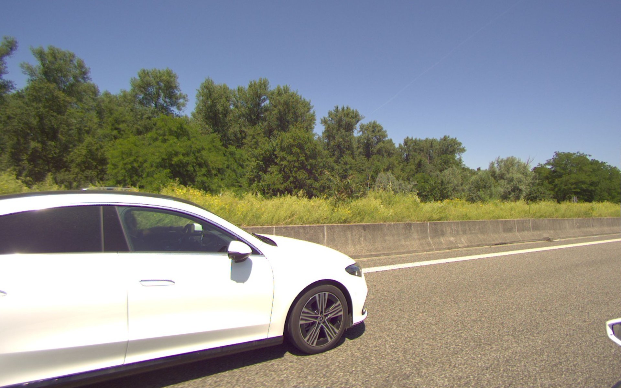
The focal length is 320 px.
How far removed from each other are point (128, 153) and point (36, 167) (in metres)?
31.7

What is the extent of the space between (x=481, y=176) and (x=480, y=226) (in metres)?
46.6

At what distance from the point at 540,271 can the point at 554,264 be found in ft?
3.40

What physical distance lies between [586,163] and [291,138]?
240ft

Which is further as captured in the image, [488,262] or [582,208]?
[582,208]

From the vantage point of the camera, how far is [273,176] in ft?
112

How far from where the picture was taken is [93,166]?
48.0 meters

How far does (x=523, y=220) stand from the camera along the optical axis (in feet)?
41.3

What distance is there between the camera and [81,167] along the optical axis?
47.0 metres

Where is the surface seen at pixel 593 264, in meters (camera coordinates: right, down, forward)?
(6.53, 1.53, 7.40)

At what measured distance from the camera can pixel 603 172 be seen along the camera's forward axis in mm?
79102

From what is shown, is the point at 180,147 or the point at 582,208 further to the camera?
the point at 180,147

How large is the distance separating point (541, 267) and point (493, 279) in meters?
2.06

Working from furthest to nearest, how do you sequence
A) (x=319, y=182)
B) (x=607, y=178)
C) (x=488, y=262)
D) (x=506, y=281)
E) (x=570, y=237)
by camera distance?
1. (x=607, y=178)
2. (x=319, y=182)
3. (x=570, y=237)
4. (x=488, y=262)
5. (x=506, y=281)

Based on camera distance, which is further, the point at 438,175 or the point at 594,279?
the point at 438,175

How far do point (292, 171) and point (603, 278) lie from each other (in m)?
29.0

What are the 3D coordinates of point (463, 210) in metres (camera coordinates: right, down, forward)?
(5.32, 0.46, 11.19)

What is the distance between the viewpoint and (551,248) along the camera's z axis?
9.65 metres

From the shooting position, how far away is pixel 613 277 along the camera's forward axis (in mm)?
6242

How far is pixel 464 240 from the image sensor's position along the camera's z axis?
10.3m

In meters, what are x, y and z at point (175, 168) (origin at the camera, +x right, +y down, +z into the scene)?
(-14.18, -2.71, 32.93)

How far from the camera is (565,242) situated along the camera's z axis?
448 inches

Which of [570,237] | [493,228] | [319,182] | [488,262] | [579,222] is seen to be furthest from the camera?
[319,182]
